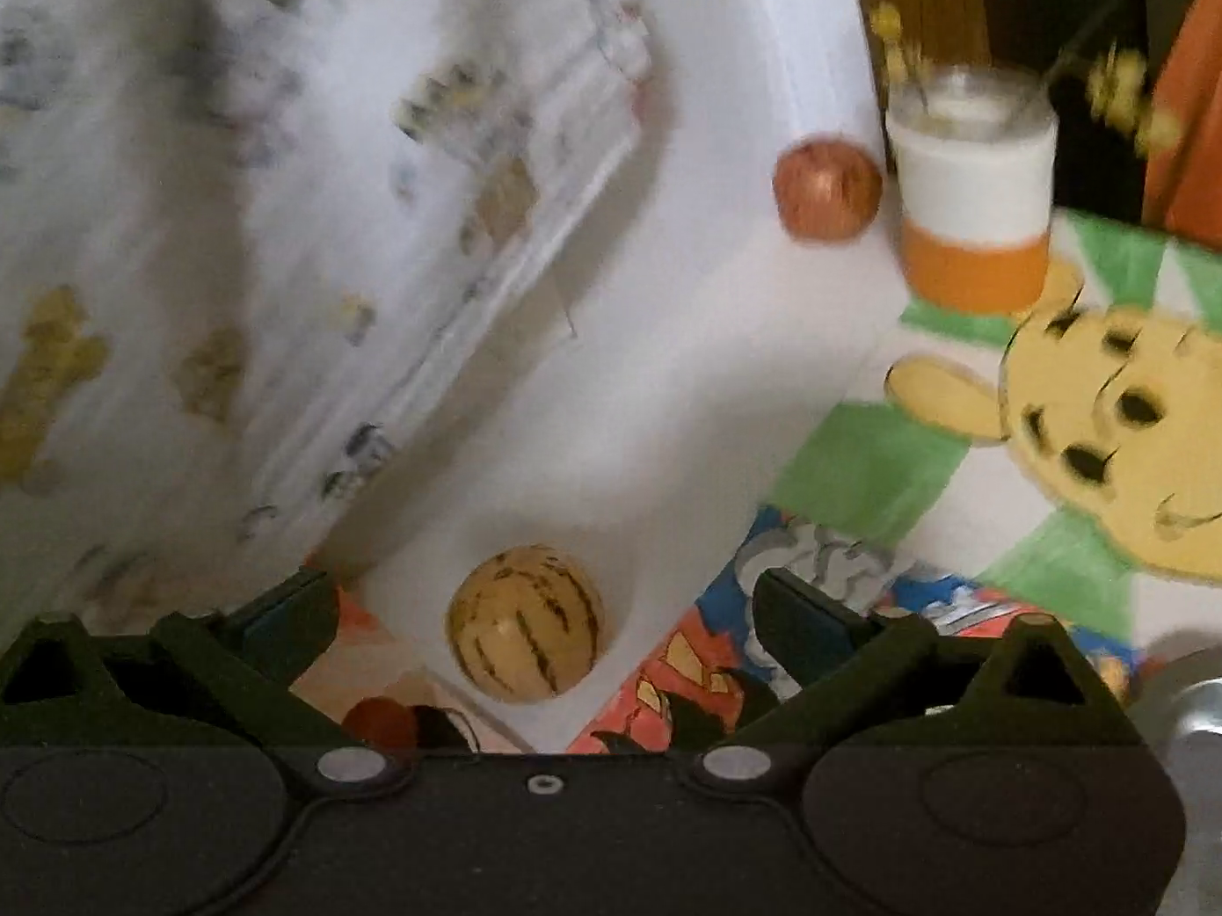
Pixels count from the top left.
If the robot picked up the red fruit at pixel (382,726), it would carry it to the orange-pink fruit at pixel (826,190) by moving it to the right in the frame.
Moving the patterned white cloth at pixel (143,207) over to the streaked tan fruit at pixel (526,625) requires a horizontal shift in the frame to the right.
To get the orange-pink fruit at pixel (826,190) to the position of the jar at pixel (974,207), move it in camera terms 3 centimeters to the right, 3 centimeters down and 9 centimeters back.
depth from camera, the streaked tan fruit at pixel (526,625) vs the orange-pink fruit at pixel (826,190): closer
